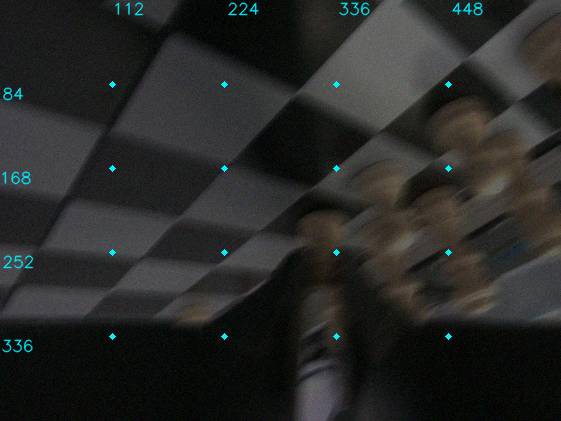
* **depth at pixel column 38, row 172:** 0.109m
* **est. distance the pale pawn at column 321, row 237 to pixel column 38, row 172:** 0.089m
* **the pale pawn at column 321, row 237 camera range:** 0.150m
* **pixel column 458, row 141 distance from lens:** 0.111m
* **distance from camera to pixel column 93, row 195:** 0.121m
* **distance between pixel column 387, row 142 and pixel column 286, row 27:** 0.053m
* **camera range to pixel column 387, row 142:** 0.123m
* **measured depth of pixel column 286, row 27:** 0.083m
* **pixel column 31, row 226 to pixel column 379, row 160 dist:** 0.108m
